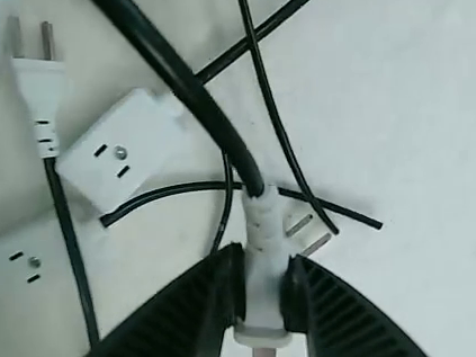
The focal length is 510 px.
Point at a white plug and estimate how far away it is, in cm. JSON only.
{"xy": [126, 148], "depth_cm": 20.1}
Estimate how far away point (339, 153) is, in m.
0.23
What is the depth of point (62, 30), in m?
0.20
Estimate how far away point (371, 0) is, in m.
0.21
